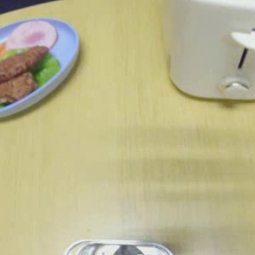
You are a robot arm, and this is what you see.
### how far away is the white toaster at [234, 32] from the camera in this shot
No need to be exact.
The depth is 22 cm.

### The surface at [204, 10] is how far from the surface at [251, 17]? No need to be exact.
Looks like 4 cm.

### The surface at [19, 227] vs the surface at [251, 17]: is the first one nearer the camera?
No.

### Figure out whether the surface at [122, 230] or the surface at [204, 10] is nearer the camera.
That's the surface at [204, 10].

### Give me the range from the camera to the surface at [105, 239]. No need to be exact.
The depth is 25 cm.

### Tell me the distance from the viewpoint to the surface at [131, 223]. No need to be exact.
Roughly 26 cm.

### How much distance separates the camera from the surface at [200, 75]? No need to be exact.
I'd estimate 29 cm.

